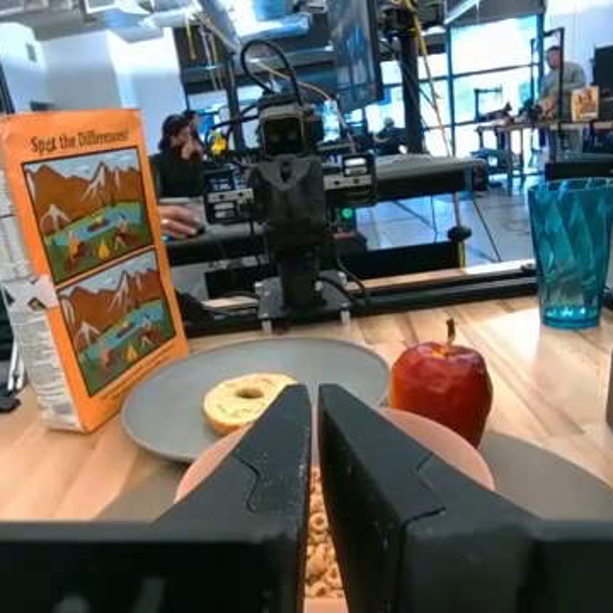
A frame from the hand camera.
Q: between the box located at [58, 169] and the bowl located at [452, 445] which is further from camera
A: the box
Q: From the image, estimate how long the box located at [58, 169] really is.
A: 0.302 m
